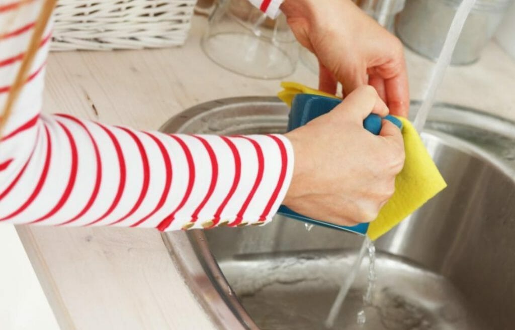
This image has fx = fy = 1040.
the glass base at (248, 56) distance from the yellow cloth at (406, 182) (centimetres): 28.5
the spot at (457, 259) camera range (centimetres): 102.4
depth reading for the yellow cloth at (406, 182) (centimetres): 80.4
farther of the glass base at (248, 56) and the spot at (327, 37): glass base at (248, 56)
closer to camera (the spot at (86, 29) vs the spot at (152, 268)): spot at (152, 268)
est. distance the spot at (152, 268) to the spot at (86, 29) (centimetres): 29.1
